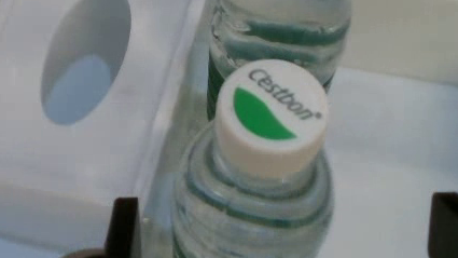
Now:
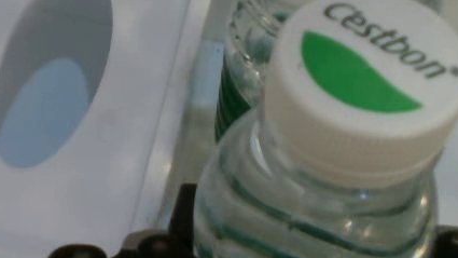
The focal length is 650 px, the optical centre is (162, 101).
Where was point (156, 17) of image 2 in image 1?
[163, 22]
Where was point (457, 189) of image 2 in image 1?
[396, 162]
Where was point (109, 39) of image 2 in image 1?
[127, 38]
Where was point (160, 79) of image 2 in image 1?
[163, 66]
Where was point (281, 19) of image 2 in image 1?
[242, 20]
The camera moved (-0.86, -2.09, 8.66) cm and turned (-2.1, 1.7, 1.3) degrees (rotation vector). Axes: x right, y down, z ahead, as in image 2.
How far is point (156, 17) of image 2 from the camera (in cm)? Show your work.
Same point in image 1: (163, 22)
Lens distortion: small
Corrected for the turn = (163, 22) rotated by (2.1, -1.7, -1.3) degrees = (142, -2)
Disparity in y = -2 - 17 = -19 px
Pixels from centre = -2 - 101 = -103 px
Depth = (focal length * move down - pixels from centre * move ahead) / disparity = (650 * (-2.09) - (-103) * 8.66) / (-19) = (-1358.5 - (-891.98)) / (-19) = -466.52 / (-19) = 24.6 cm
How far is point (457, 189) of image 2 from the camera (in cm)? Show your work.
Same point in image 1: (396, 162)
Lens distortion: small
Corrected for the turn = (396, 162) rotated by (2.1, -1.7, -1.3) degrees = (375, 133)
Disparity in x = 375 - 457 = -82 px
Pixels from centre = 375 - 162 = 213 px
Depth = (focal length * move right - pixels from centre * move ahead) / disparity = (650 * (-0.86) - 213 * 8.66) / (-82) = (-559 - 1844.58) / (-82) = -2403.58 / (-82) = 29.3 cm
